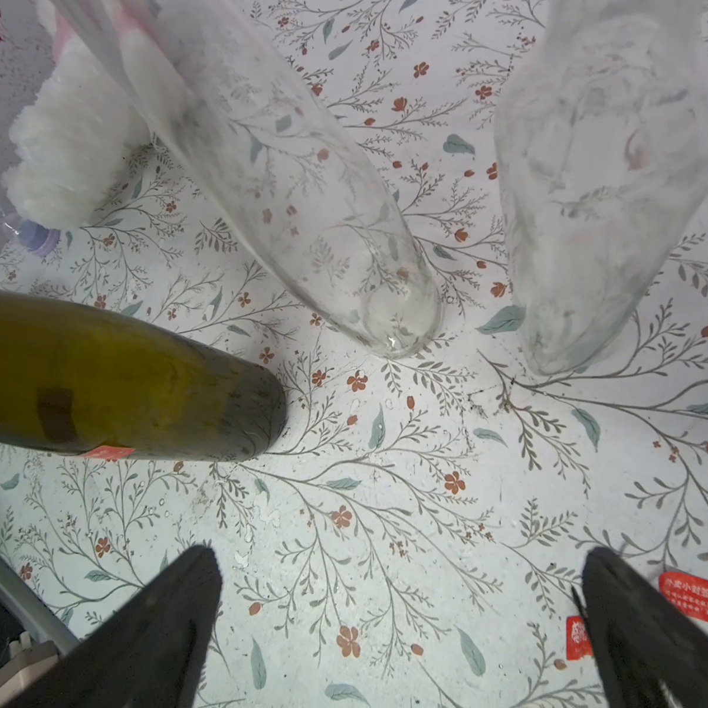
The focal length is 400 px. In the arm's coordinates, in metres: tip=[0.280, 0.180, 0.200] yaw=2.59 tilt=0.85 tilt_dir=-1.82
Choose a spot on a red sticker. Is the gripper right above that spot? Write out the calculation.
Red sticker: at (576, 645)
Where the gripper would land: (492, 524)
Offset right in the image ≈ 0.044 m
Offset up in the image ≈ -0.061 m
Image right, in the arm's axes = (cos(yaw), sin(yaw)) = (cos(2.59), sin(2.59)) = (-0.852, 0.524)
Image up, in the arm's axes = (-sin(yaw), cos(yaw)) = (-0.524, -0.852)
Move = offset right × image right + offset up × image up = 0.044 × (-0.852, 0.524) + (-0.061) × (-0.524, -0.852) = (-0.006, 0.075) m
Target = tip + move = (0.280, 0.180) + (-0.006, 0.075) = (0.274, 0.255) m
Distance to move = √((-0.006)² + 0.075²) = 0.075 m
Lined up (within 0.02 m)? 0.075 ≥ 0.02, so no
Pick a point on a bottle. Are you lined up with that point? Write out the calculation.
Bottle: at (5, 367)
Where the gripper would land: (492, 524)
Offset right in the image ≈ -0.187 m
Offset up in the image ≈ 0.064 m
Image right, in the arm's axes = (cos(yaw), sin(yaw)) = (cos(2.59), sin(2.59)) = (-0.852, 0.524)
Image up, in the arm's axes = (-sin(yaw), cos(yaw)) = (-0.524, -0.852)
Move = offset right × image right + offset up × image up = -0.187 × (-0.852, 0.524) + 0.064 × (-0.524, -0.852) = (0.126, -0.153) m
Target = tip + move = (0.280, 0.180) + (0.126, -0.153) = (0.406, 0.027) m
Distance to move = √(0.126² + (-0.153)²) = 0.198 m
Lined up (within 0.02 m)? 0.198 ≥ 0.02, so no
